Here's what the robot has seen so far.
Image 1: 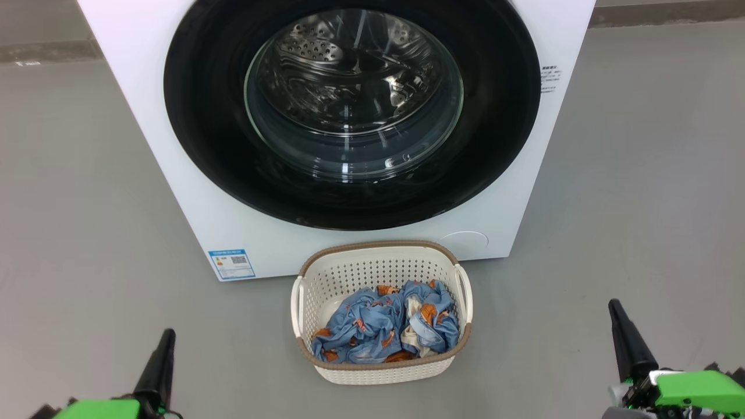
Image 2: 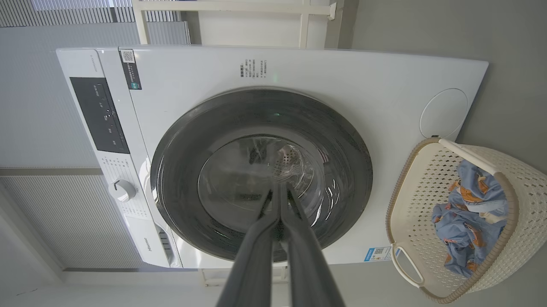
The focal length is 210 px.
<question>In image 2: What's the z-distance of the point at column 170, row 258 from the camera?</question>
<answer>58.6 cm</answer>
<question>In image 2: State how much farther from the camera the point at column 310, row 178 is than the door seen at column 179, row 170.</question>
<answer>7.8 cm</answer>
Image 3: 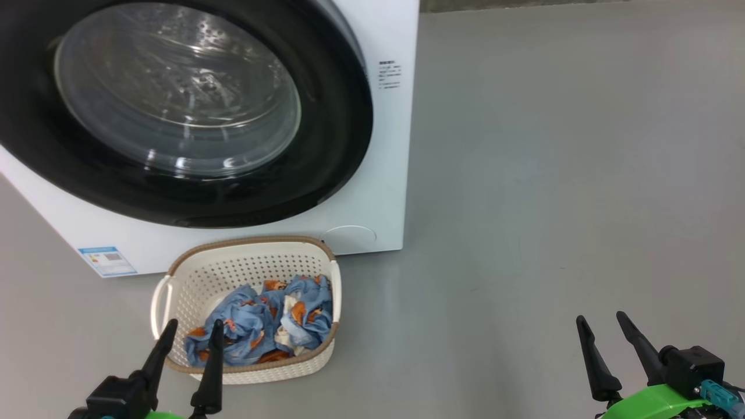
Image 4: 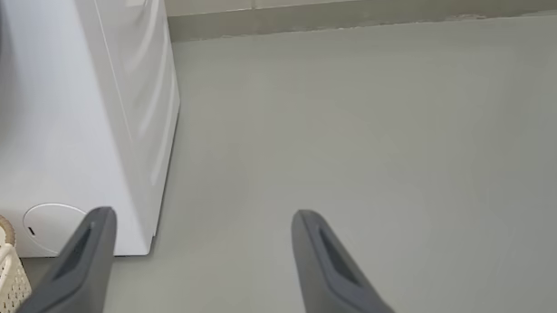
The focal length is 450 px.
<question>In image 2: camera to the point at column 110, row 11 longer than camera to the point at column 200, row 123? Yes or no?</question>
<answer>yes</answer>
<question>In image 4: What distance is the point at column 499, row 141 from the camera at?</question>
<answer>81.2 cm</answer>
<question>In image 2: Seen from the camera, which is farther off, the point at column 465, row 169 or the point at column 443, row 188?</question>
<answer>the point at column 443, row 188</answer>
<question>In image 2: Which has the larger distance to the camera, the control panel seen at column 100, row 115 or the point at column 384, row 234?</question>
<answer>the point at column 384, row 234</answer>
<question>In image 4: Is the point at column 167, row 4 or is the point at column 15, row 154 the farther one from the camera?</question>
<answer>the point at column 167, row 4</answer>
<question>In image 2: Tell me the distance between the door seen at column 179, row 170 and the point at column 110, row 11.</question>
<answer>109.5 cm</answer>
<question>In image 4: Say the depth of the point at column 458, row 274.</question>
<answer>60.3 cm</answer>
